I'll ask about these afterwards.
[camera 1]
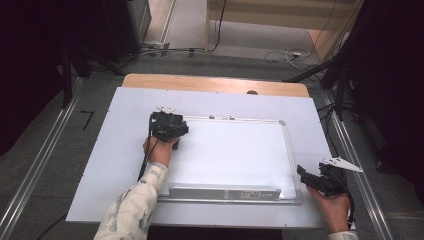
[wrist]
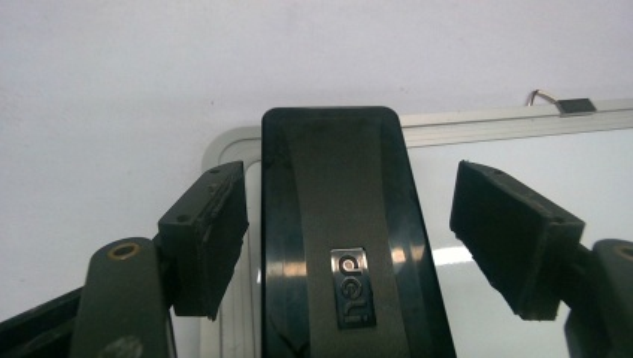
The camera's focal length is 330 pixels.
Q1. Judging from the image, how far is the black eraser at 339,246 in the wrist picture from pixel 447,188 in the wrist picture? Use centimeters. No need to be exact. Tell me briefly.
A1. Somewhere around 7 cm.

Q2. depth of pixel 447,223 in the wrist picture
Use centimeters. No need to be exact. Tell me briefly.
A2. Close to 13 cm.

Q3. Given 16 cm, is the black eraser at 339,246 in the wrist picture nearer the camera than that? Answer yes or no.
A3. Yes.

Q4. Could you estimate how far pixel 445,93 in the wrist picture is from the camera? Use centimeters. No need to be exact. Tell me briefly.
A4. Estimated at 18 cm.

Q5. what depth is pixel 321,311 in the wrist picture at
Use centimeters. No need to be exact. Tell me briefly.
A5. 8 cm.

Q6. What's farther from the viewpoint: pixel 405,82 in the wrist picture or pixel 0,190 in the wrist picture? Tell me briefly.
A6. Pixel 405,82 in the wrist picture is the farther one.

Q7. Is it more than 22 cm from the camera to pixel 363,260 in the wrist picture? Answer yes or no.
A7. No.

